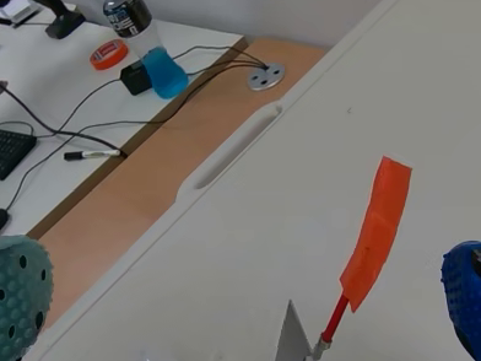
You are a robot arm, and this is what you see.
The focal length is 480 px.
**Question:** If a divider were set up midway between the bottle located at (125,9) and the handle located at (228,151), which compartment would the handle end up in, from the camera's view: left or right?
**Answer:** right

**Question:** Measuring horizontal pixel position from the image's left edge, is the handle nearer to that edge than the bottle located at (125,9)?
**Answer:** no

**Question:** Stitching this image onto the left end of a panorama, would the blue solution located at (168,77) sit nearer the stitch line than the far edge?
**Answer:** no

**Question:** Reading the image from its top edge downward, does the blue solution come before the bottle located at (125,9)?
**Answer:** no

**Question:** In top-left-origin pixel coordinates, would checking whether the y of the bottle located at (125,9) exceeds the y of the handle return true?
**Answer:** no

